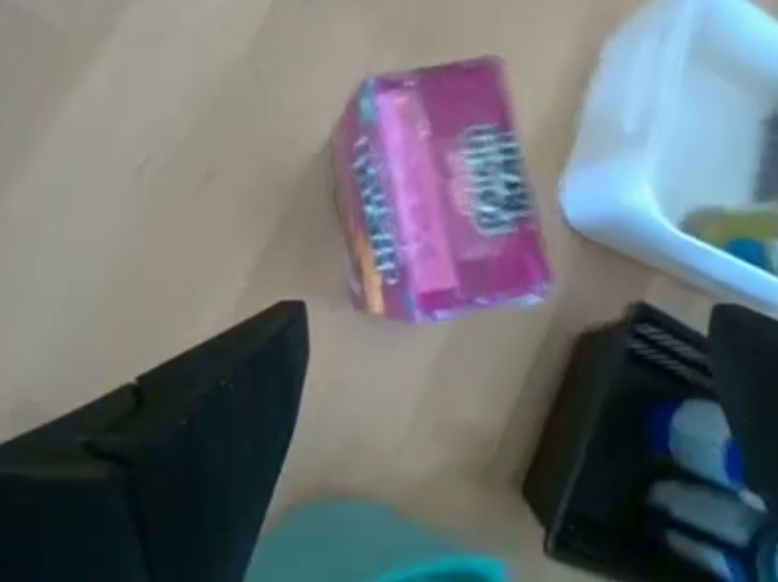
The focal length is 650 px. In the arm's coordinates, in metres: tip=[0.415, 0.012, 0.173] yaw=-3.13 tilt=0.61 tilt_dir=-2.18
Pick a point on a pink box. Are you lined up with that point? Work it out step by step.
Pink box: pixel (447, 184)
Spot straight below the gripper: (315, 313)
Gap right in the image ≈ 0.012 m
Gap up in the image ≈ 0.037 m
Image right, in the arm's axes = (cos(yaw), sin(yaw)) = (cos(-3.13), sin(-3.13)) = (-1.000, -0.012)
Image up, in the arm's axes = (-sin(yaw), cos(yaw)) = (0.012, -1.000)
Move = gap right * image right + gap up * image up = 0.012 * (-1.000, -0.012) + 0.037 * (0.012, -1.000) = (-0.012, -0.037) m
Goal = tip + move = (0.415, 0.012) + (-0.012, -0.037) = (0.403, -0.025) m
Length of the move = sqrt((-0.012)^2 + (-0.037)^2) = 0.039 m
Lined up (within 0.02 m)? 0.039 >= 0.02, so no
